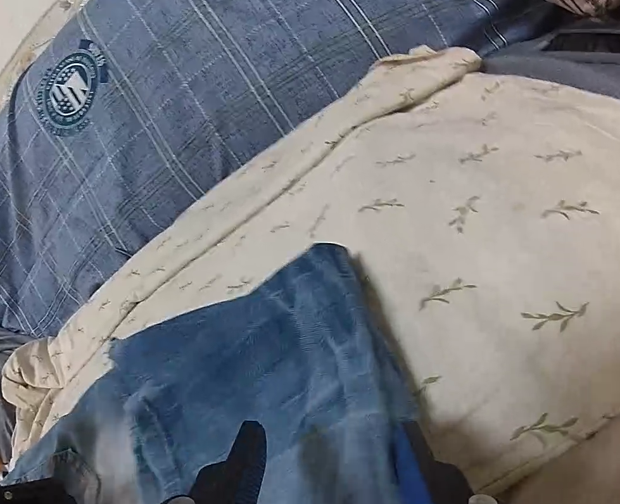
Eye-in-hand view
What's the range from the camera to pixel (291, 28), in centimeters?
40.3
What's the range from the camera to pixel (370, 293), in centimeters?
19.3
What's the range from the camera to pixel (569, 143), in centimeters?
18.7
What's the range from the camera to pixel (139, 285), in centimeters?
42.5
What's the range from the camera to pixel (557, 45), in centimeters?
30.3
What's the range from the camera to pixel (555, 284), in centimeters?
13.8
